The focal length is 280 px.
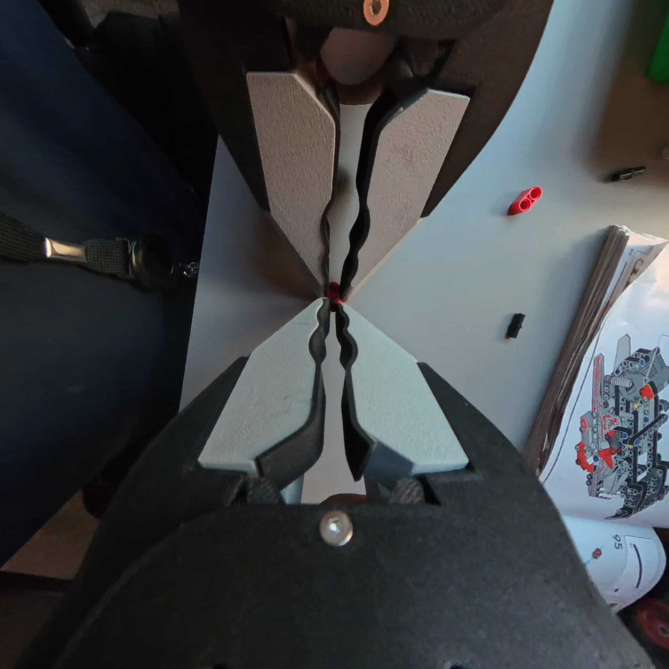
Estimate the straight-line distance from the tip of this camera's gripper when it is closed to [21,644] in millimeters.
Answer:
387

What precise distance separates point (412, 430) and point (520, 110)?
18.9 cm

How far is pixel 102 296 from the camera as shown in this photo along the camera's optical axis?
138mm

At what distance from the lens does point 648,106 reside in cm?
15.9

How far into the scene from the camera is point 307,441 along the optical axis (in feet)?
0.23

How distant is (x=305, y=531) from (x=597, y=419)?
8.61 inches

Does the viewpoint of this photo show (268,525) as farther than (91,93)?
No

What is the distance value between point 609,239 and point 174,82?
33.5cm

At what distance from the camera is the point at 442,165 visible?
3.77 inches

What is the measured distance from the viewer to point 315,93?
0.08 meters

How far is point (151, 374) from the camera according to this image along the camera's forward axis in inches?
6.94

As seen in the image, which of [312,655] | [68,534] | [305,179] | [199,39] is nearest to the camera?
[312,655]

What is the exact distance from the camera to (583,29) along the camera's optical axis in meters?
0.15

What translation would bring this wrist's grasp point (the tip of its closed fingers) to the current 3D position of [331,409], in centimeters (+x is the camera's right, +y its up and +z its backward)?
(-0.1, -6.2, -2.8)

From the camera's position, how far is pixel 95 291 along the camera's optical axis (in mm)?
135

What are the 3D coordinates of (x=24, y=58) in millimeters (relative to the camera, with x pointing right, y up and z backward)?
(-124, 110, -112)

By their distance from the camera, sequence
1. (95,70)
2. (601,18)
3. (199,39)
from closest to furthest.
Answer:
(199,39)
(601,18)
(95,70)

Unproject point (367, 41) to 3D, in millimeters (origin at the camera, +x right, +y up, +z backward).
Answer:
(10, 90, -86)

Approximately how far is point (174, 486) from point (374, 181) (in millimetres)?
106

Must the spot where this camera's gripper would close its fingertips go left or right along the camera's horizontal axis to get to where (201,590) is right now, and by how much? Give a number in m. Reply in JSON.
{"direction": "left", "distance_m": 0.020}

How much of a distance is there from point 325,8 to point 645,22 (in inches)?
8.34

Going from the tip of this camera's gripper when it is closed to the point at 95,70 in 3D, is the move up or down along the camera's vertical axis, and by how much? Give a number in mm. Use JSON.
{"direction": "up", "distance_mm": 194}

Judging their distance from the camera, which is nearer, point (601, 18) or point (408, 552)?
point (408, 552)

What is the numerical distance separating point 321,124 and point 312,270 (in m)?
0.06

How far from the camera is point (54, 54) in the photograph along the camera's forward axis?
0.12 m

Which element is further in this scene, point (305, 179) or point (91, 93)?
point (91, 93)

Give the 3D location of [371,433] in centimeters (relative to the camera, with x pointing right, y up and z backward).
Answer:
(0.9, -2.5, -7.1)
